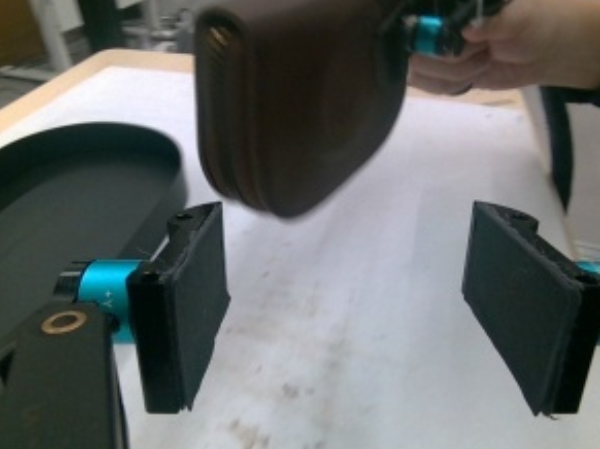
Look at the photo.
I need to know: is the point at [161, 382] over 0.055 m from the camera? yep
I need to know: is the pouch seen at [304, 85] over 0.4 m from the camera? nope
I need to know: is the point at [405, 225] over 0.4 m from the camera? nope
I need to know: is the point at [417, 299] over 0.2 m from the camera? yep
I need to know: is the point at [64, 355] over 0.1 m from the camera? nope
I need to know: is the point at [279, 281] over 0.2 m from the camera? yep
